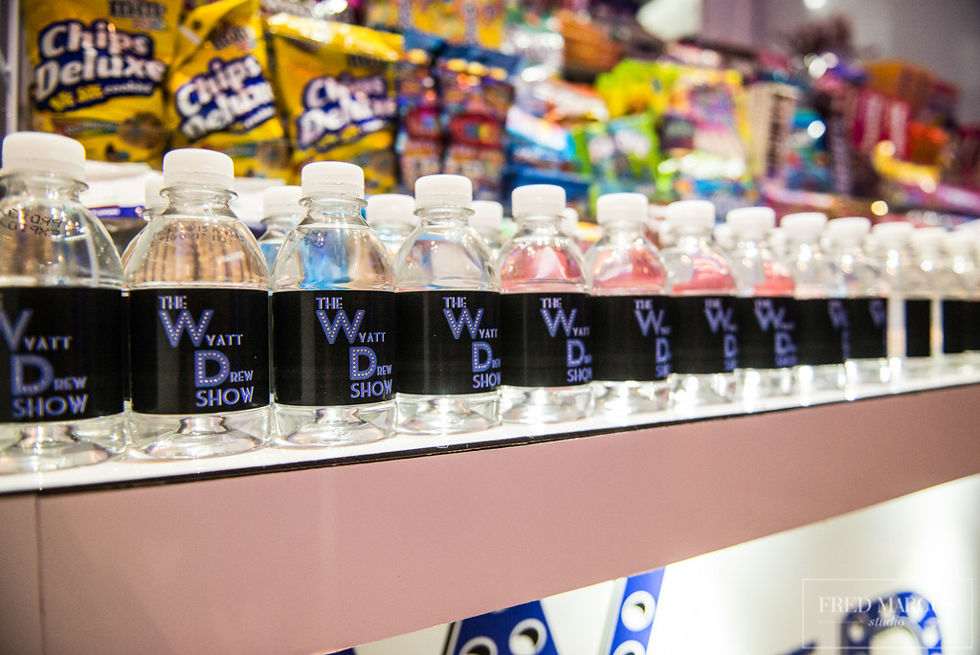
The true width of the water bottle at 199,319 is 5.7 cm.
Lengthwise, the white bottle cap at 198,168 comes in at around 3.0 cm.
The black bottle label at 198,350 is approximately 5.6 cm in width.
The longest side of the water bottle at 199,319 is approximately 12.9 cm.
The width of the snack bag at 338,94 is 12.1 cm.
